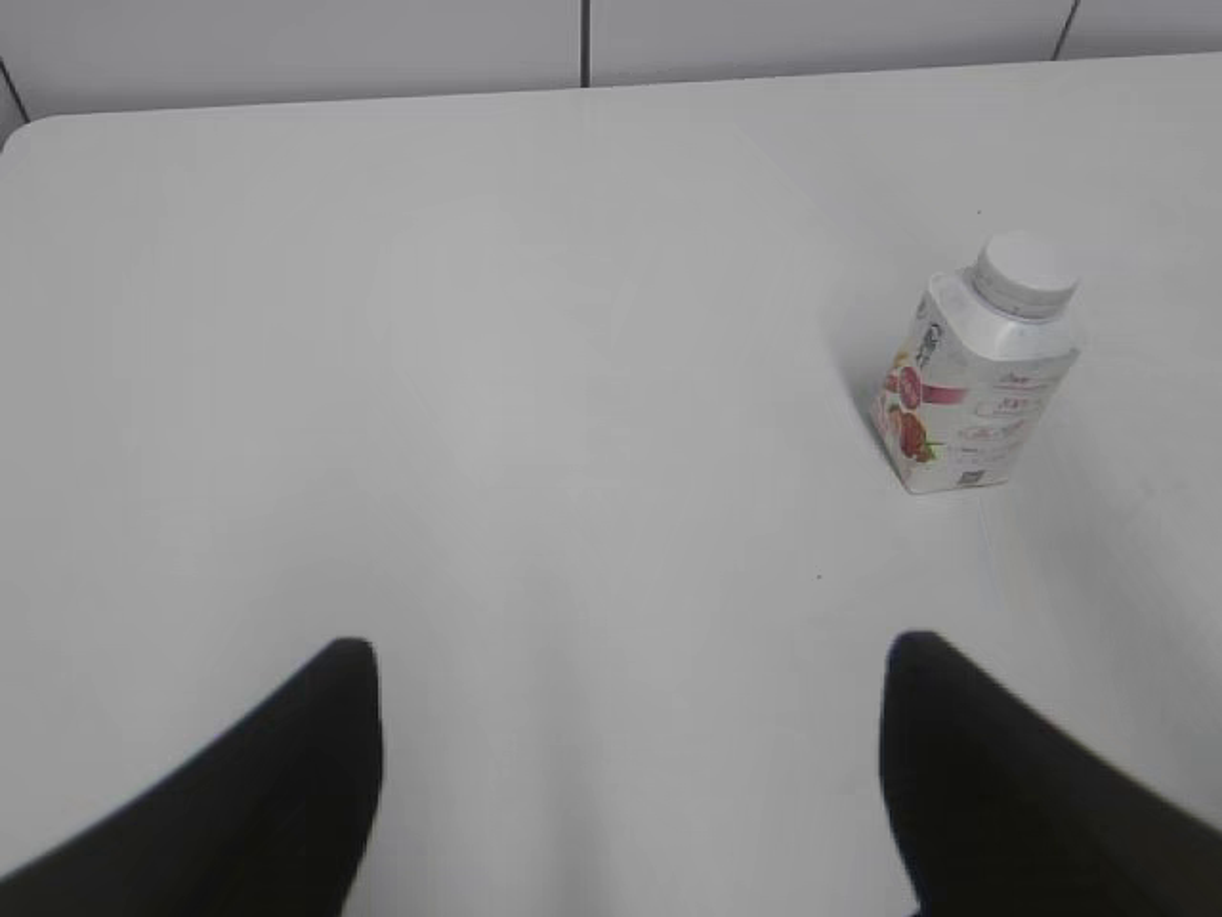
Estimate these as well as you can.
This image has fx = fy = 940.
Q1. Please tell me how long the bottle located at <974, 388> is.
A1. Around 3.4 inches.

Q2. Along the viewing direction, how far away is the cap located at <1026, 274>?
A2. Around 10.4 inches.

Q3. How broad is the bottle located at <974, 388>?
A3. Around 1.8 inches.

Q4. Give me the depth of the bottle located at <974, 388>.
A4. Around 10.8 inches.

